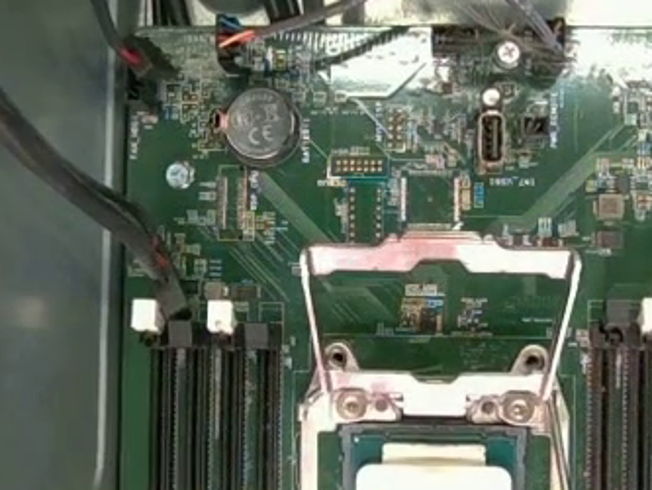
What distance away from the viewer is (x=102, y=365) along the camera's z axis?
0.223 m

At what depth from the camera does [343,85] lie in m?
0.226

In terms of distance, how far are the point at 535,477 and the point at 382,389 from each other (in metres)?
0.049

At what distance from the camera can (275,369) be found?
22.0 centimetres

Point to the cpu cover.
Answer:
(443, 259)

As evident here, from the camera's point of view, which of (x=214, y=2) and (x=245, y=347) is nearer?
(x=245, y=347)

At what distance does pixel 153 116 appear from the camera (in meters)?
0.233

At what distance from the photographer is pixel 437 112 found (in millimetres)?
222

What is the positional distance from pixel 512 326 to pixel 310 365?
0.191 feet

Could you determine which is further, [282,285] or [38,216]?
[282,285]

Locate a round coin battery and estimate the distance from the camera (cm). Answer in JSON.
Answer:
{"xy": [259, 122], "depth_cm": 22.3}

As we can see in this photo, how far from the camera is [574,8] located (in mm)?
232

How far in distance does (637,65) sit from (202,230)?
5.26 inches

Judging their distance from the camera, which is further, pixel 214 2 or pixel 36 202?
pixel 214 2

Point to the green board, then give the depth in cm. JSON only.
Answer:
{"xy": [649, 167], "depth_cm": 21.3}

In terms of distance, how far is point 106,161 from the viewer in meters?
0.225

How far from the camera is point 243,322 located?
0.215m

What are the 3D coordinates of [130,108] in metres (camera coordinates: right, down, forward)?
(-0.057, -0.040, 0.234)

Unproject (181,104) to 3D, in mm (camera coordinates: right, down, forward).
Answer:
(-42, -41, 232)

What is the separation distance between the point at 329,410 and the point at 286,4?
123 mm
